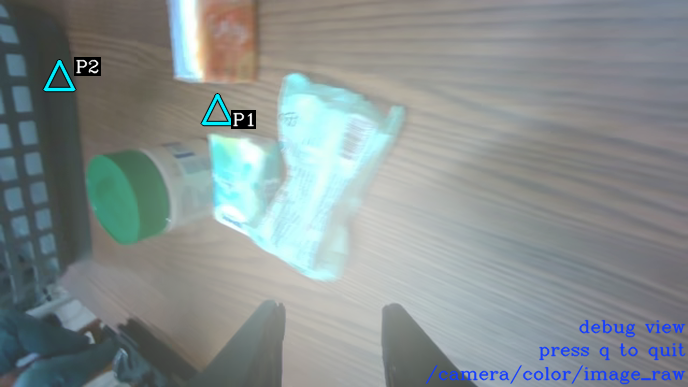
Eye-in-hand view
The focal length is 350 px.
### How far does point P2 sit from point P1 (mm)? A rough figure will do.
238 mm

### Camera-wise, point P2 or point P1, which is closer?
point P1

